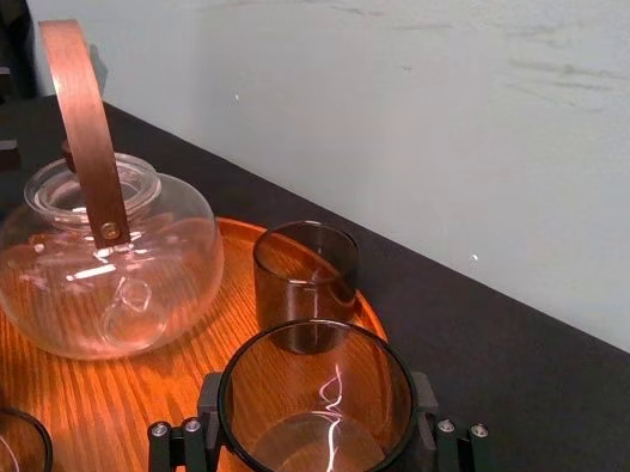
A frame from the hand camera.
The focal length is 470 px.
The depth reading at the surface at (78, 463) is 22.9 cm.
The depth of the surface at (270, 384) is 18.6 cm.
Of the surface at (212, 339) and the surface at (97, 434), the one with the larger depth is the surface at (212, 339).
